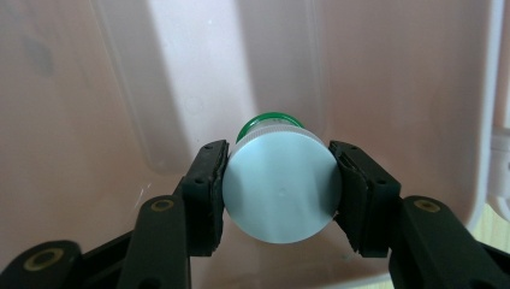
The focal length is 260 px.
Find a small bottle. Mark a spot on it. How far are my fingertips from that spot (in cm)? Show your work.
Where the fingertips would meet: pixel (275, 159), depth ≈ 11.2 cm
Small bottle: pixel (282, 180), depth ≈ 7.9 cm
Forward = object depth - fingertip depth = 7.9 - 11.2 = -3.3 cm
Right of the fingertips ≈ -0.1 cm
Down from the fingertips ≈ 0.4 cm
Total distance = sqrt(forward^2 + right^2 + down^2) = sqrt((-3.3)^2 + (-0.1)^2 + 0.4^2) = 3.3 cm
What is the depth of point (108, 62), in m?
0.176
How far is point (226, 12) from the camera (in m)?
0.173
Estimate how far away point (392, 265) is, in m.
0.067
